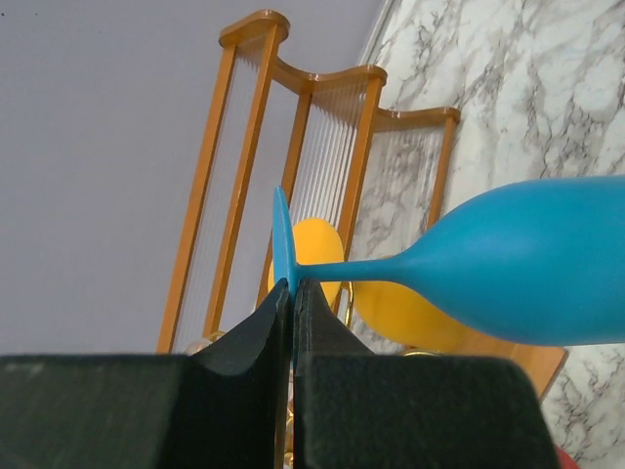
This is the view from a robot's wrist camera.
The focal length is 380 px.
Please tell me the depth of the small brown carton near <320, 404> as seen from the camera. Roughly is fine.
No small brown carton in view

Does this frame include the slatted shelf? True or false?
True

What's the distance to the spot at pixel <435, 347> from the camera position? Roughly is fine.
34 cm

